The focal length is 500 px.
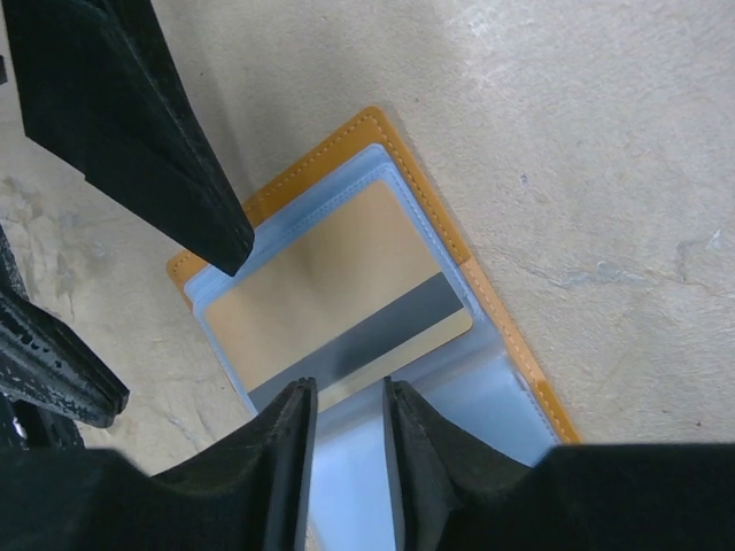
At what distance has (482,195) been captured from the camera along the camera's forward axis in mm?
156

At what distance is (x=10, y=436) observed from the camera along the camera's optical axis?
244mm

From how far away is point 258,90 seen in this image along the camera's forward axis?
0.179 m

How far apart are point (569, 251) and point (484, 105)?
0.051m

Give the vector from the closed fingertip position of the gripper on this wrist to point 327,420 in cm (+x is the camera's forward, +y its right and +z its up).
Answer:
(2.9, -0.8, -1.3)

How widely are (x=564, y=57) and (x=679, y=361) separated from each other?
3.64 inches

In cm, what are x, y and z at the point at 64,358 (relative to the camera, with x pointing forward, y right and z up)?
(9.4, -5.8, -1.6)

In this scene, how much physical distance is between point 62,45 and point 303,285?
94mm

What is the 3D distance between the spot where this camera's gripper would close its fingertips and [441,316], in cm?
3.9

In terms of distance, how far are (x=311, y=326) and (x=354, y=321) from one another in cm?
1.6

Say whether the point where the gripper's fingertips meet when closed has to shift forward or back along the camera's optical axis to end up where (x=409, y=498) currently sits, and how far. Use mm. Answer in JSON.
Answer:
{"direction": "back", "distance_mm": 61}

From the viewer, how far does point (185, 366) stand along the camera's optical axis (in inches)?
8.05

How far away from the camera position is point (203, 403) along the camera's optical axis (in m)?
0.203

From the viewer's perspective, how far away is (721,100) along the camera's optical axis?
0.132 metres

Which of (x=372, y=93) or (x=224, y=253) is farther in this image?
(x=372, y=93)

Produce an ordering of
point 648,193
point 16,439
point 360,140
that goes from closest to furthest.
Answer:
point 648,193 < point 360,140 < point 16,439

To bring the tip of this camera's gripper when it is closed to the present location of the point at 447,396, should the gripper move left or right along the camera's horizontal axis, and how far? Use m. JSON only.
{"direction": "right", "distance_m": 0.031}

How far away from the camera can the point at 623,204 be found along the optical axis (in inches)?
5.62

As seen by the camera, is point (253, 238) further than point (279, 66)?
No

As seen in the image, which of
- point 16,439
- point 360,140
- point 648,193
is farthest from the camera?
point 16,439

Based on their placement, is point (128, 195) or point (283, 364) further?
point (283, 364)

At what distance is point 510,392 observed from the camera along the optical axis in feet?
0.504

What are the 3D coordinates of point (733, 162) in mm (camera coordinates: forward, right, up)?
(133, 97, 30)

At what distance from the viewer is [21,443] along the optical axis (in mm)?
242

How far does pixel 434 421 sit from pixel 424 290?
0.058 meters

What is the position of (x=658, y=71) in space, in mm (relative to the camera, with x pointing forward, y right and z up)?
(137, 79, 55)

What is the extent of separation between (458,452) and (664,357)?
0.090m
